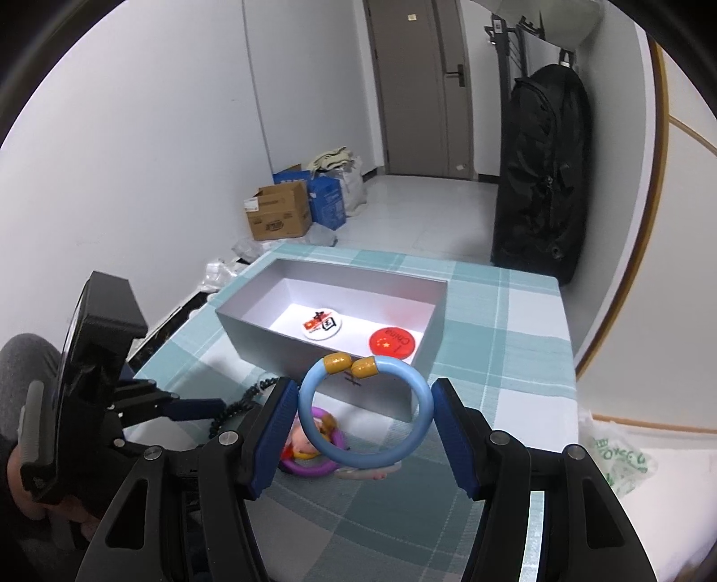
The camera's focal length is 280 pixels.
Could you estimate how far the grey box at <251, 331> is from the camera? Give it in cm. Just the number. Answer: 20.8
Estimate the distance between the camera and pixel <526, 153>. Give it in cm. Just the number. Answer: 32.1
In this picture, how far from the camera is the black bag at <542, 170>? Give it in cm. Just the number. Answer: 31.6
Which is closer: pixel <179, 225>, the red badge at <394, 343>? Answer: red badge at <394, 343>
